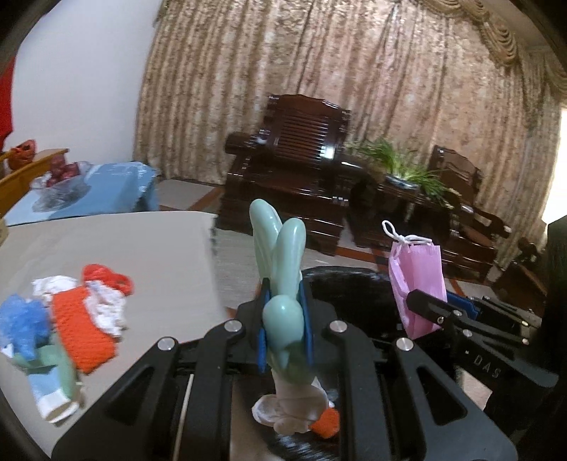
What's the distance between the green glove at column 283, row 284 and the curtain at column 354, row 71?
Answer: 2135 mm
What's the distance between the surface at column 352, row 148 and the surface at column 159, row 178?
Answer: 1998 mm
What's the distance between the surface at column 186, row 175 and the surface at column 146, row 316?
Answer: 2192 mm
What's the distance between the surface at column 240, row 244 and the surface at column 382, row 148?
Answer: 1280 mm
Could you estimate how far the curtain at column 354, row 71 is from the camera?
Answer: 1501 mm
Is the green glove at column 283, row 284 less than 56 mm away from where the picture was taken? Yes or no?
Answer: no
